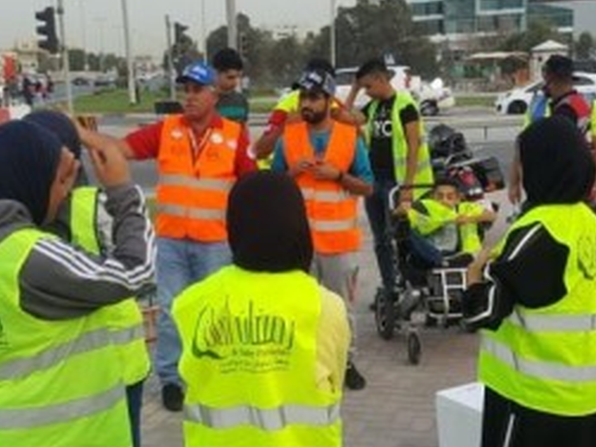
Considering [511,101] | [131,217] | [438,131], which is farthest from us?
[511,101]

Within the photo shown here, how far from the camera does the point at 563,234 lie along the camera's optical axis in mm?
3129

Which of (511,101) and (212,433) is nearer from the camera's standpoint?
(212,433)

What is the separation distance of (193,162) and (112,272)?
2.96 meters

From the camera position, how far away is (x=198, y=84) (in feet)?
18.7

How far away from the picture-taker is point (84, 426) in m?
2.82

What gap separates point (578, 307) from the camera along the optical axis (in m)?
3.15

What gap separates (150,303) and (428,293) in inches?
75.3

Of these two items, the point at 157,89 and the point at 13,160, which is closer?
the point at 13,160

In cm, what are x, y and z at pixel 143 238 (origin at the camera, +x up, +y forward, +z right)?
(-5, 307, -48)

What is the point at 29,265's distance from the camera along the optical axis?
2.65 metres

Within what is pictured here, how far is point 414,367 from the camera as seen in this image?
670cm

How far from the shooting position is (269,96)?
55.5 metres

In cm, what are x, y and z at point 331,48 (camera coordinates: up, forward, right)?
(1077, 6051, 209)

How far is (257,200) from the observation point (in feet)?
8.52

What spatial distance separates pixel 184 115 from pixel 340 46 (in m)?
60.8

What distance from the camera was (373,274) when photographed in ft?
32.1

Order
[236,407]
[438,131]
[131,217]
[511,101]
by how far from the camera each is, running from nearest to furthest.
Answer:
[236,407] → [131,217] → [438,131] → [511,101]

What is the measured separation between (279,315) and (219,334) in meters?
0.17

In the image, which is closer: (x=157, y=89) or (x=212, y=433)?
(x=212, y=433)

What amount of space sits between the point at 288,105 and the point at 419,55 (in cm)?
5693

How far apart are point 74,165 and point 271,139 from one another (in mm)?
3535

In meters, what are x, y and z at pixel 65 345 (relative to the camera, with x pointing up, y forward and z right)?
(-0.35, 2.79, -0.66)
